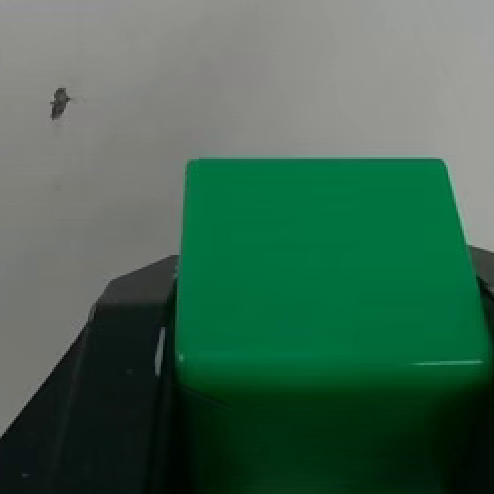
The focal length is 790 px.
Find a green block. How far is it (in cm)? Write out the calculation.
Pixel: (336, 358)
Opposite edges: (175, 331), (486, 331)
Apparent span = 486 - 175 = 311 px
Actual span ≈ 2.8 cm
Distance from the camera = focal length × actual span / apparent span = 790 × 2.8 / 311 = 7.1 cm
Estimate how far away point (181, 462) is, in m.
0.069
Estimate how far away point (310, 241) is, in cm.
7.7
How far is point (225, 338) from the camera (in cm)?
7.0
